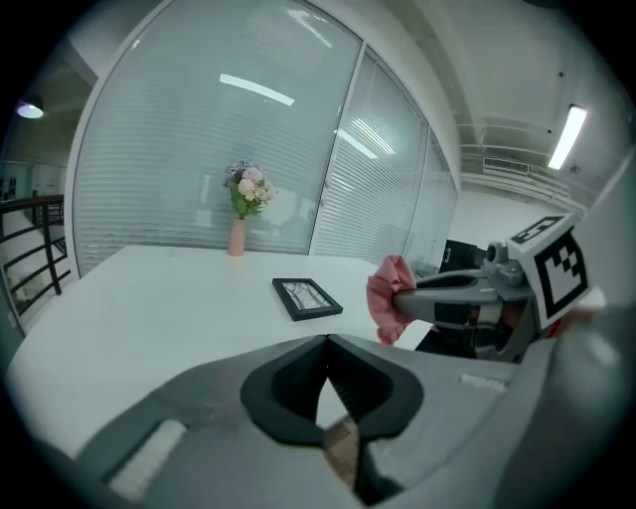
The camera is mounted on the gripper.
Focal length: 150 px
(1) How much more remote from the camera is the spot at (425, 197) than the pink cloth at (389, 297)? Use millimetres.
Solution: Estimated 1214 mm.
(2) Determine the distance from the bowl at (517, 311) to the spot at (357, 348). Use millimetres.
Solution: I can't see the bowl here.
